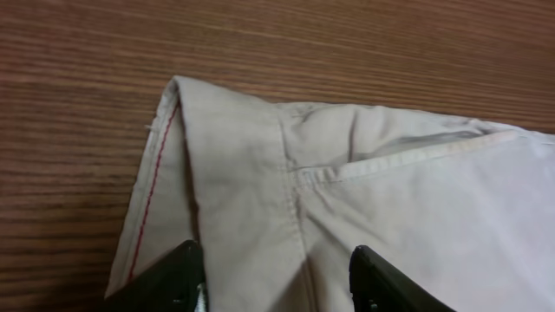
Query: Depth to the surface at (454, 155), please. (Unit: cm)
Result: About 17.1 centimeters.
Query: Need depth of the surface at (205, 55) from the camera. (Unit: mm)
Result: About 145 millimeters.
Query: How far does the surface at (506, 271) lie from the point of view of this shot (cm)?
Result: About 15.8 centimeters.
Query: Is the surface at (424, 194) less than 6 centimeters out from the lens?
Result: No.
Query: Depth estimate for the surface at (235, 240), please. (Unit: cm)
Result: About 11.4 centimeters.
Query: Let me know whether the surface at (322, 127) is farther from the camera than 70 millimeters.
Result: Yes.
